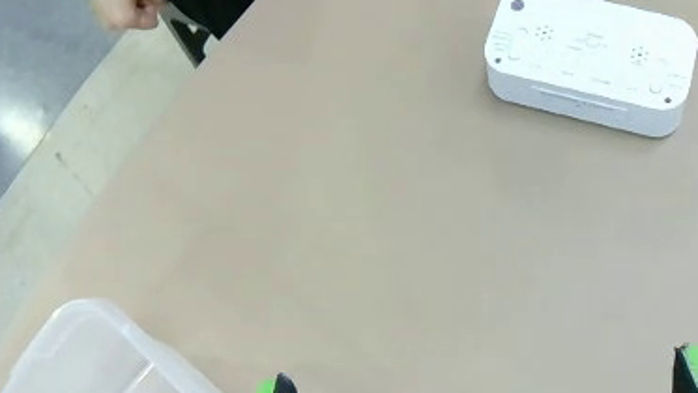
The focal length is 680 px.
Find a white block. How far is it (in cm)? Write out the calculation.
Location: (592, 60)
Endpoints: (487, 34), (692, 85)
Size in pixels = sqrt((692 - 487)^2 + (85 - 34)^2) = 211 px
Real size ≈ 13.8 cm
Depth = focal length * real size / size in pixels = 680 * 13.8 / 211 = 44.5 cm
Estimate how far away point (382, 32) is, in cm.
50.8
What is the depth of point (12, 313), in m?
1.451
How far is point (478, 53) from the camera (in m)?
0.490
